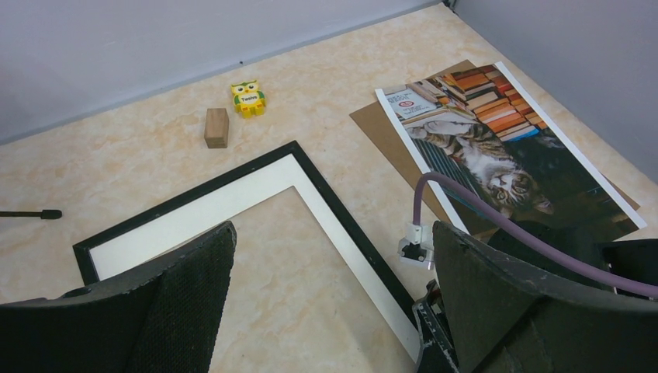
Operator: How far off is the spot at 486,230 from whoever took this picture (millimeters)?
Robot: 501 mm
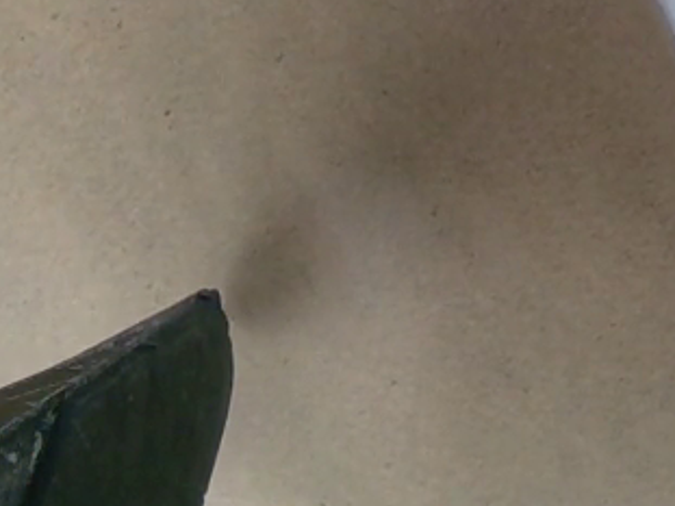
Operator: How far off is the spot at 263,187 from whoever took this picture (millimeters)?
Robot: 165 mm
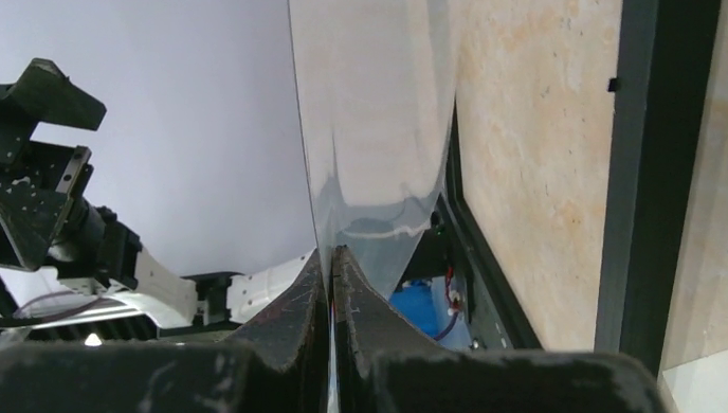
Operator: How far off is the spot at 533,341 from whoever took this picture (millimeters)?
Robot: 304 mm
